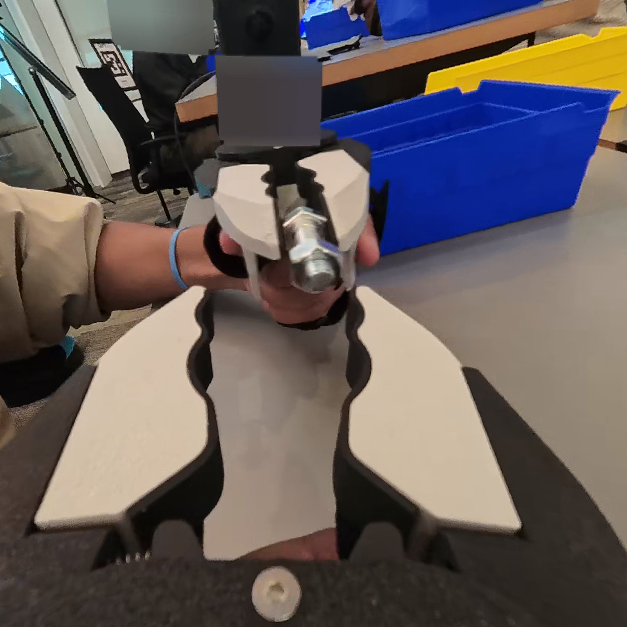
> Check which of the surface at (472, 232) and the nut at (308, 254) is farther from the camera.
The surface at (472, 232)
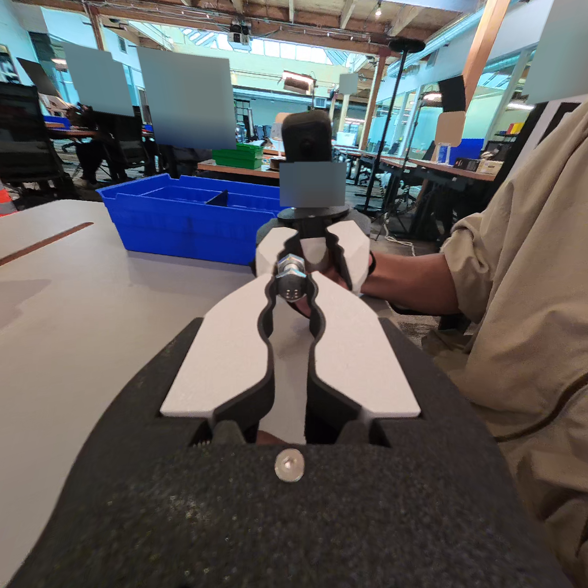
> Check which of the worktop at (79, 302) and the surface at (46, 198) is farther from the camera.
The surface at (46, 198)
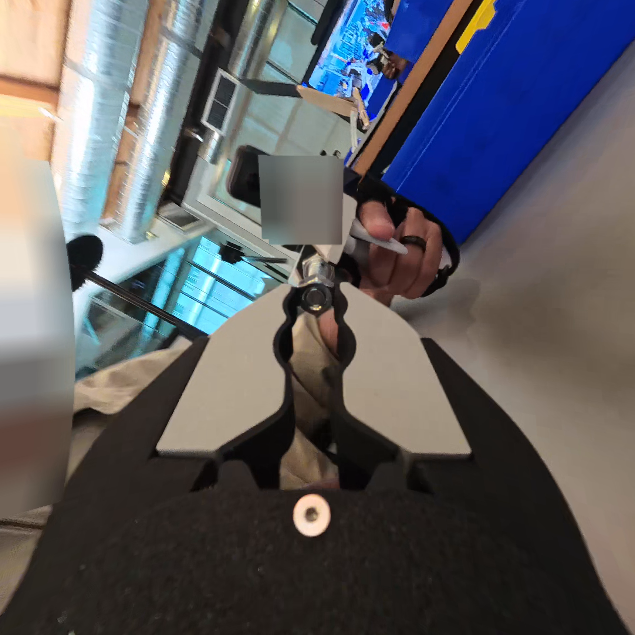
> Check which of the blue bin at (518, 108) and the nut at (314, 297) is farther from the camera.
The blue bin
